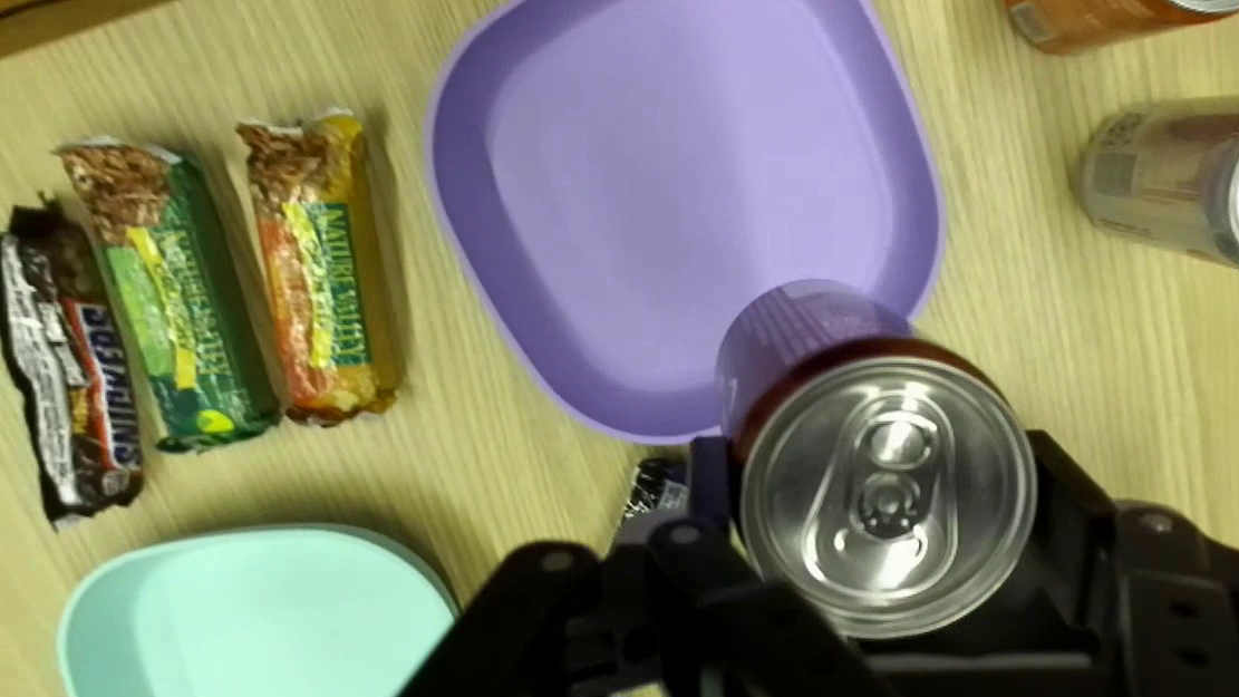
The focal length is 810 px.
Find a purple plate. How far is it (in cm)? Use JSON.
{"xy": [681, 160], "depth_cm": 33.8}
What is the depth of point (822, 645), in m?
0.089
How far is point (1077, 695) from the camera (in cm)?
9.0
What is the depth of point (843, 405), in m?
0.145
